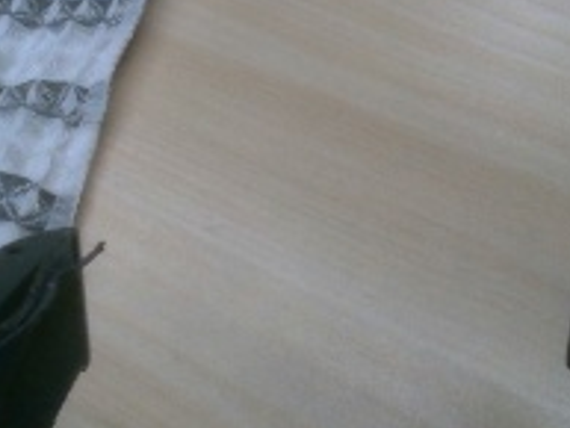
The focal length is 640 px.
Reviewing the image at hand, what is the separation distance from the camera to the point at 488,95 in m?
0.161

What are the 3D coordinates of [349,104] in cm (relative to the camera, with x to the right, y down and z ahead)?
(1.6, -2.8, 16.3)

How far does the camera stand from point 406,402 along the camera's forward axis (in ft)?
0.407

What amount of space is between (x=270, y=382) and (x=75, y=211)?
0.062m

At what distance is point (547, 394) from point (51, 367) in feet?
0.301

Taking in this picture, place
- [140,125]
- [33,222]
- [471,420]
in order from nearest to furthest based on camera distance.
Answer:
[471,420] → [33,222] → [140,125]

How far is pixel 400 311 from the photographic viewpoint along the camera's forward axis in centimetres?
13.4

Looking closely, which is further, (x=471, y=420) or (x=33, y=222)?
(x=33, y=222)

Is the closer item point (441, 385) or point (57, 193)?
point (441, 385)

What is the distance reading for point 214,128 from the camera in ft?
0.532

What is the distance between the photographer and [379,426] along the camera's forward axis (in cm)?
12.2

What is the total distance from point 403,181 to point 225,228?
0.042 m

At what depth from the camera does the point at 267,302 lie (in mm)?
137

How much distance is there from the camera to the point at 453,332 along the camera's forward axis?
0.428 feet

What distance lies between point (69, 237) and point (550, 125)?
0.383 feet

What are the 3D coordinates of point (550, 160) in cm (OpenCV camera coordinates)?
(6.1, -1.2, 14.9)

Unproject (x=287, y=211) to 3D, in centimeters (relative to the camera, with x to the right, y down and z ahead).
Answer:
(0.1, -0.1, 14.8)

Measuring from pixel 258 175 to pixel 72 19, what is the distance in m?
0.074

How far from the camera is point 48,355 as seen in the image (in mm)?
76

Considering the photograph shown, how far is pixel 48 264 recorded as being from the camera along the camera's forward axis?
8.3 centimetres

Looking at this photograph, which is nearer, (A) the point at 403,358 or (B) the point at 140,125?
(A) the point at 403,358

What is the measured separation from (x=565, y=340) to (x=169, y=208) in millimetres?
90

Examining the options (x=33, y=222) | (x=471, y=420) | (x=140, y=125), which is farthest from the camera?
(x=140, y=125)
